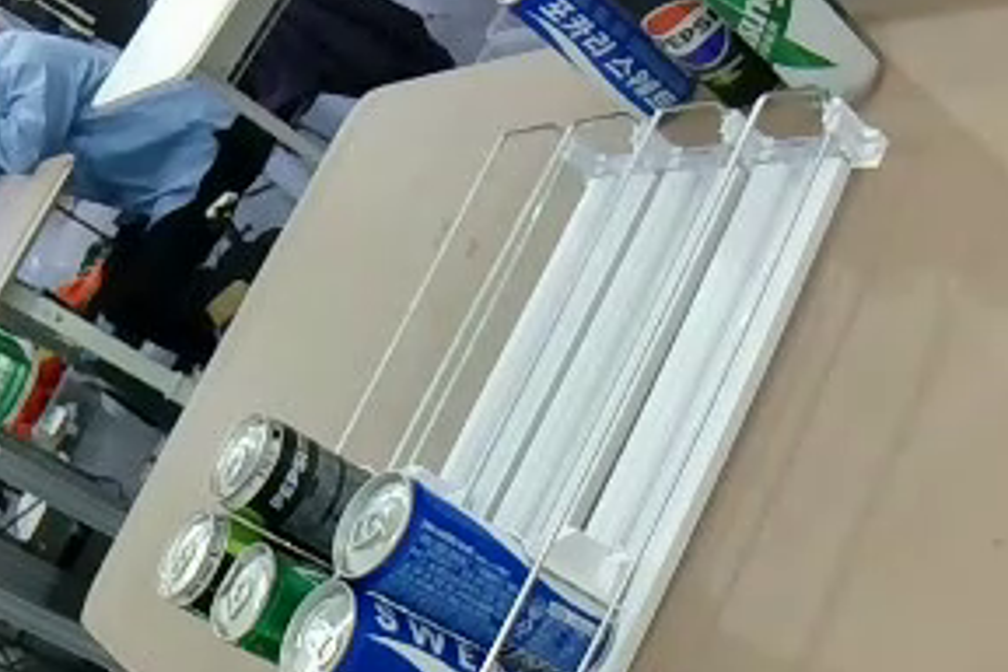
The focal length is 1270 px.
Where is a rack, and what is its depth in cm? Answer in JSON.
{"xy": [582, 404], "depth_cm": 70.2}
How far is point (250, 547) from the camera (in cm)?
67.2
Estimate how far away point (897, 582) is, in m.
0.486
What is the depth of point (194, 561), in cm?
66.4
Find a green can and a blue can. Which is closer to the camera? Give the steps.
Green can: pixel (257, 603), depth ≈ 60.3 cm
Blue can: pixel (372, 663), depth ≈ 53.4 cm
Depths: 53.4 < 60.3
Closer: blue can
